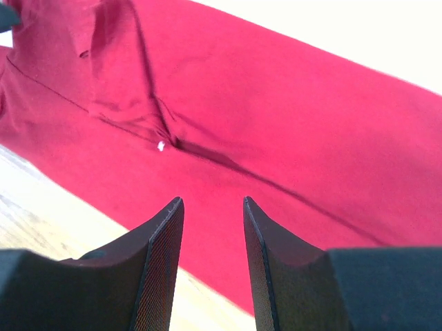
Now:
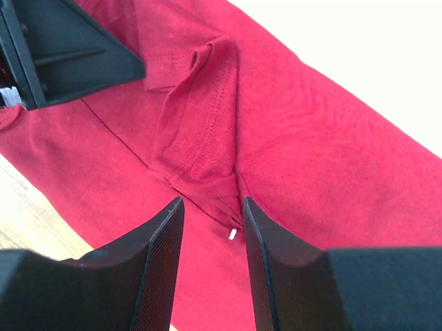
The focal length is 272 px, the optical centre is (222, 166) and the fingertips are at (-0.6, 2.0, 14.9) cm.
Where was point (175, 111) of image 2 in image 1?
[101, 65]
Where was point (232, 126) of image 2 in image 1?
[141, 61]
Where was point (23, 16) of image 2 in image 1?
out of view
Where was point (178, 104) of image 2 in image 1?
[102, 59]
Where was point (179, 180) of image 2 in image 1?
[111, 111]
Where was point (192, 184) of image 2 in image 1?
[121, 113]
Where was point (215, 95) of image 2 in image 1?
[124, 43]
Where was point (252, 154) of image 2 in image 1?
[164, 80]
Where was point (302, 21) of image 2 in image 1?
out of view
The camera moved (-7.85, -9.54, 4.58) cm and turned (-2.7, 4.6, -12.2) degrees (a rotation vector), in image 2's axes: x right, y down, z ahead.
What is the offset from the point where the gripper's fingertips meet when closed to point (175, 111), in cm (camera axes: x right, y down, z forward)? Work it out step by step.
Same point in image 1: (101, 65)
Lens distortion: small
With the camera's turn undone = (101, 65) rotated by (2.7, -4.6, 12.2) degrees = (98, 19)
Shift in y = 19 - 111 = -92 px
Pixels from centre = 19 - 166 = -147 px
Depth = (focal length · move down - pixels from centre · move ahead) / shift = (272 · (-9.54) - (-147) · 4.58) / (-92) = (-2594.88 - (-673.26)) / (-92) = -1921.62 / (-92) = 20.9 cm
Right of the camera = (x - centre x) · depth / focal length = (175 - 222) · 20.9 / 272 = -3.6 cm
Down from the camera = (y - centre y) · depth / focal length = (111 - 166) · 20.9 / 272 = -4.2 cm
Offset = (right, down, depth) - fingertips = (-3.6, -4.2, 20.9) - (-0.6, 2.0, 14.9) = (-3.0, -6.2, 6.0) cm
If I closed now, would that point be between the fingertips? no
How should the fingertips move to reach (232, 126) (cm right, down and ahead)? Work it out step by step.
Same point in image 1: (141, 61)
Lens distortion: small
With the camera's turn undone = (141, 61) rotated by (2.7, -4.6, 12.2) degrees = (142, 25)
Shift in y = 25 - 126 = -101 px
Pixels from centre = 25 - 166 = -141 px
Depth = (focal length · move down - pixels from centre · move ahead) / shift = (272 · (-9.54) - (-141) · 4.58) / (-101) = (-2594.88 - (-645.78)) / (-101) = -1949.1 / (-101) = 19.3 cm
Right of the camera = (x - centre x) · depth / focal length = (232 - 222) · 19.3 / 272 = 0.7 cm
Down from the camera = (y - centre y) · depth / focal length = (126 - 166) · 19.3 / 272 = -2.8 cm
Offset = (right, down, depth) - fingertips = (0.7, -2.8, 19.3) - (-0.6, 2.0, 14.9) = (1.3, -4.8, 4.4) cm
If I closed now, would that point be between the fingertips? no
